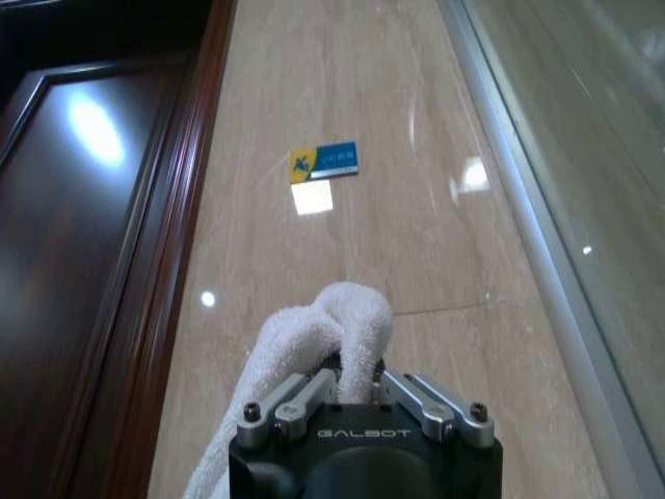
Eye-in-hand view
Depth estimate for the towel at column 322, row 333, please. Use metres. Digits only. 0.193
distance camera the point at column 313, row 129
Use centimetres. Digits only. 65.0
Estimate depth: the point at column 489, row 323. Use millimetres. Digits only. 437
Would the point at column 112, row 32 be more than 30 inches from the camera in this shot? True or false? true
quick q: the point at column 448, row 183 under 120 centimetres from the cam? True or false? true
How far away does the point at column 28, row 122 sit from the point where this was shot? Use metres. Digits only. 0.908
